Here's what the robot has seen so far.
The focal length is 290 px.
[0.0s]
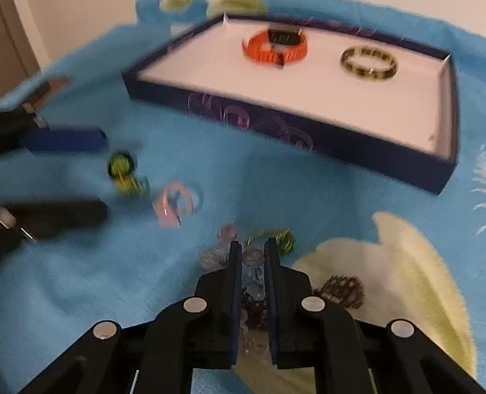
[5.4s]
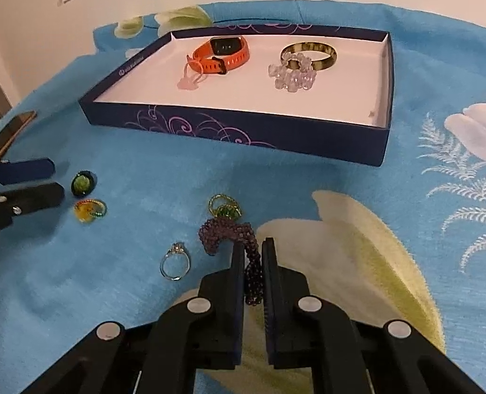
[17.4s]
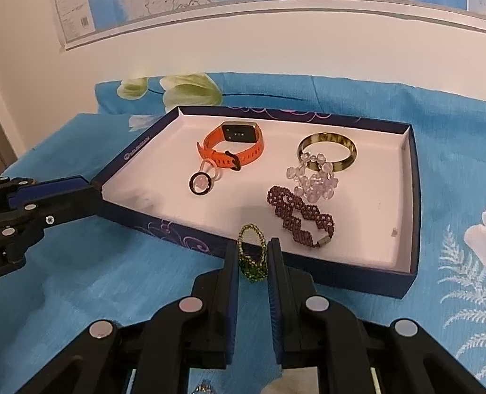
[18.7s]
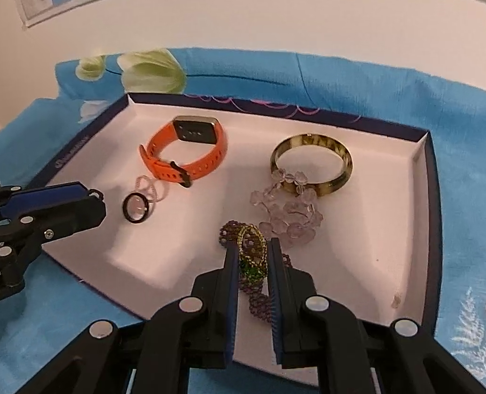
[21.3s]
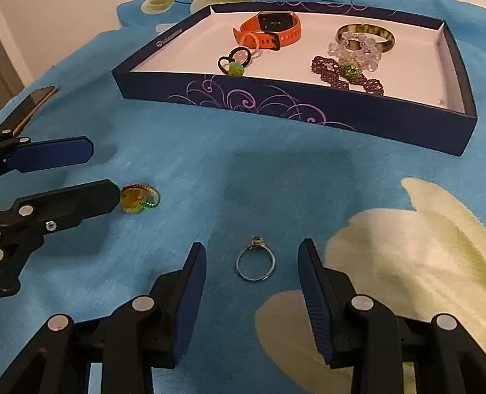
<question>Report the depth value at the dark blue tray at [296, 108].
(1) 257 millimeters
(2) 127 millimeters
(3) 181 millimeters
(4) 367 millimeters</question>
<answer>(3)</answer>
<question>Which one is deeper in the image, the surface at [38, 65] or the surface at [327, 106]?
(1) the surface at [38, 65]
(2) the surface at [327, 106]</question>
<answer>(1)</answer>
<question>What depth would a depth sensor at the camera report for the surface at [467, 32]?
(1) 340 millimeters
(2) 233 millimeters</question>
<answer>(2)</answer>
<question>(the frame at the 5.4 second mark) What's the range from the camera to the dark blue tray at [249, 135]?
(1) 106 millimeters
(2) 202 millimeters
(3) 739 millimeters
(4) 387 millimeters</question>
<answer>(2)</answer>
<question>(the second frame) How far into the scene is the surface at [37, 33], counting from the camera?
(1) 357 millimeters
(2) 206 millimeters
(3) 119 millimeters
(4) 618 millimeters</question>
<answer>(4)</answer>
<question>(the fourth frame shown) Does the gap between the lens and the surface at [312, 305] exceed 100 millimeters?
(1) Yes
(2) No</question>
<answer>(2)</answer>
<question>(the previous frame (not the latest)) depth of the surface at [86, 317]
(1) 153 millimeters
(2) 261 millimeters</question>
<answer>(1)</answer>
